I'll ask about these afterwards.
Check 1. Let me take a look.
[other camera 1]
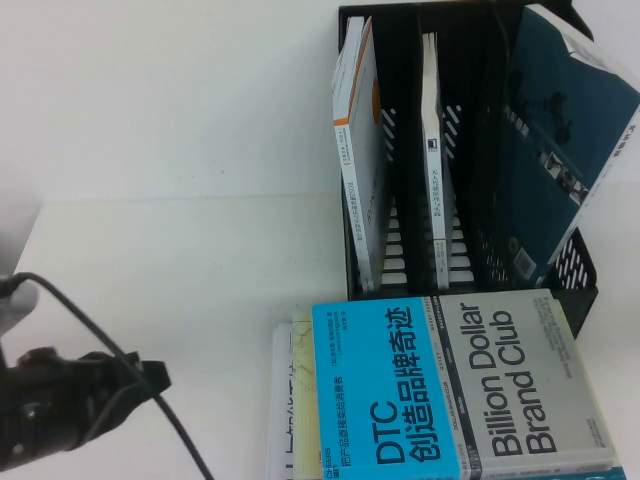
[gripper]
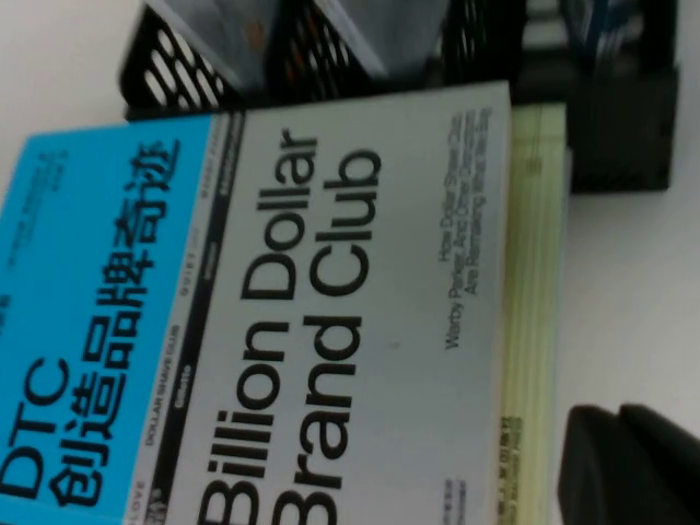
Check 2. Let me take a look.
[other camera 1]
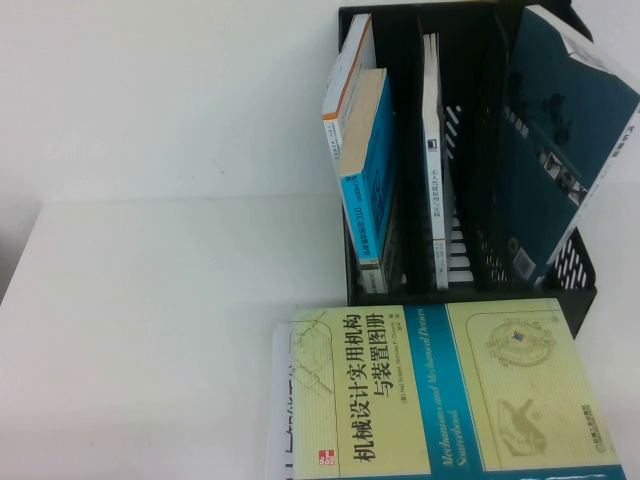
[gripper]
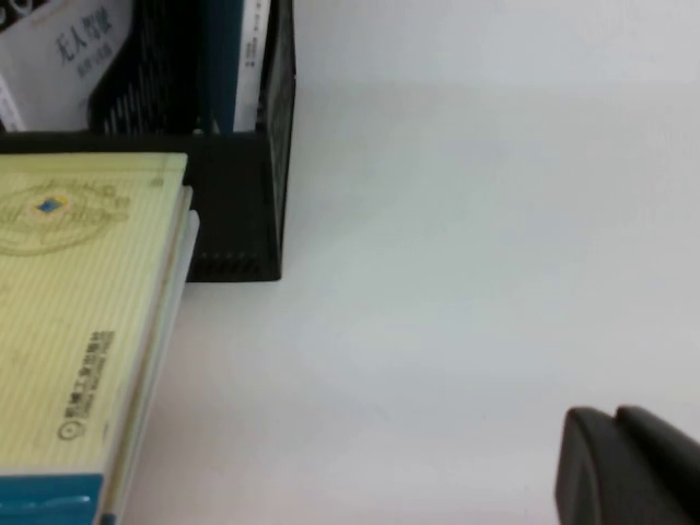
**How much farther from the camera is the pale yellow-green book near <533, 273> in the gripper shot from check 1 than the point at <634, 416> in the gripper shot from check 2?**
12.7 cm

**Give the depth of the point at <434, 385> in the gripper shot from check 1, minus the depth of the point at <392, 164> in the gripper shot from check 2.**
-25.6 cm

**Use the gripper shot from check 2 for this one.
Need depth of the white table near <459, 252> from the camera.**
39.5 cm

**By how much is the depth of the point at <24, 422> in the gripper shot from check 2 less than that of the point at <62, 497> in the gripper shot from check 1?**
5.0 cm

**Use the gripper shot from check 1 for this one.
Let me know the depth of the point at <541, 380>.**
22.1 cm

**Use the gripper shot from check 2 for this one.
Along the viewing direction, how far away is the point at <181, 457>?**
28.7 cm

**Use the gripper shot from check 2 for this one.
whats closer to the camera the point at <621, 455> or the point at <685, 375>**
the point at <621, 455>

